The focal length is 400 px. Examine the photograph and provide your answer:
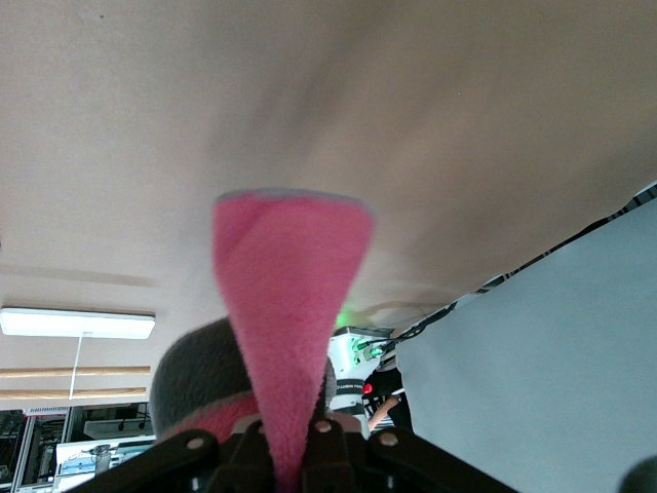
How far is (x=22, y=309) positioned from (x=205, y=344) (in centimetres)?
66.1

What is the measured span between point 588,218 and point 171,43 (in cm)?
67.8

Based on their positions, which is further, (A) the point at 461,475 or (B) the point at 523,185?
(B) the point at 523,185

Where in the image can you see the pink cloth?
(293, 277)

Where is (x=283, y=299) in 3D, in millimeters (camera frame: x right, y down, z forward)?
(-17, 18, 144)

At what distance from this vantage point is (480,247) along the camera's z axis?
709 mm

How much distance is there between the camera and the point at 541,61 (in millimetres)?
381

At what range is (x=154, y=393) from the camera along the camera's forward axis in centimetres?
19.0

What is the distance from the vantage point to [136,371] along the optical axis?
38.92 inches

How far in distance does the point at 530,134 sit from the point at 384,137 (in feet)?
0.59

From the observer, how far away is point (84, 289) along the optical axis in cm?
63.8

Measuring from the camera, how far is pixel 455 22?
1.097ft

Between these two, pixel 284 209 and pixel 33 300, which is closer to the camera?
pixel 284 209

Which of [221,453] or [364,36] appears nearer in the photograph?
[221,453]

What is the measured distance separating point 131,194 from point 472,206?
1.512 ft

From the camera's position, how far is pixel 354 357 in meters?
1.01

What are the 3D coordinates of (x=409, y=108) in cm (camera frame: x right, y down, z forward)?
(8.1, -14.5, 41.1)

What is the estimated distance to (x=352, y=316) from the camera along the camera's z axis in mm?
927
